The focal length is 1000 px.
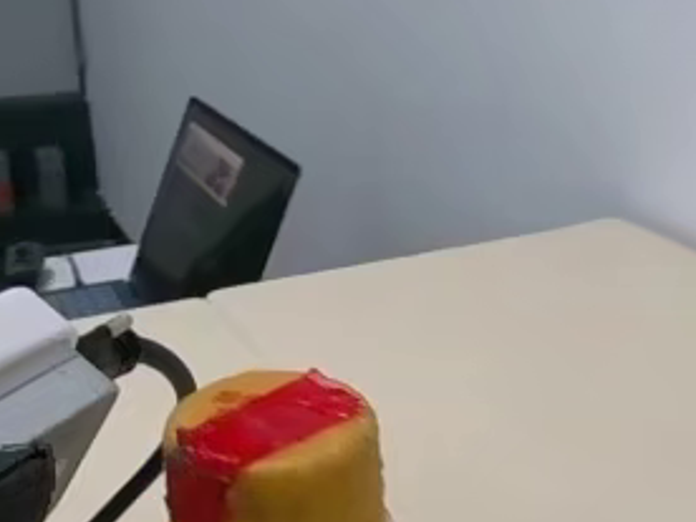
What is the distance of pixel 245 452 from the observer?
11.1 centimetres

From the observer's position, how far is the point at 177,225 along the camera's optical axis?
1.00m

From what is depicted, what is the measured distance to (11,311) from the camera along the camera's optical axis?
158mm

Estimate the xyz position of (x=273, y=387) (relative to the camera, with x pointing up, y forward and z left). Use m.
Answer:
(-0.016, 0.123, 0.009)

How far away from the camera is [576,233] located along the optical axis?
2.766 feet

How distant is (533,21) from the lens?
93.7 centimetres

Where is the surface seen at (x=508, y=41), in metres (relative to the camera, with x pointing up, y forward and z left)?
(0.203, 0.969, -0.148)

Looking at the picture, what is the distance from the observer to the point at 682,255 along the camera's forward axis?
2.622 ft

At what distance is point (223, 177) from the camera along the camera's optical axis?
3.094 feet

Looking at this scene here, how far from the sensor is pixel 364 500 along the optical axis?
0.381 feet

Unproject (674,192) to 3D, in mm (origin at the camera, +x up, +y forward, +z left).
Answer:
(53, 827, -262)

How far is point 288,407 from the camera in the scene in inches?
4.65
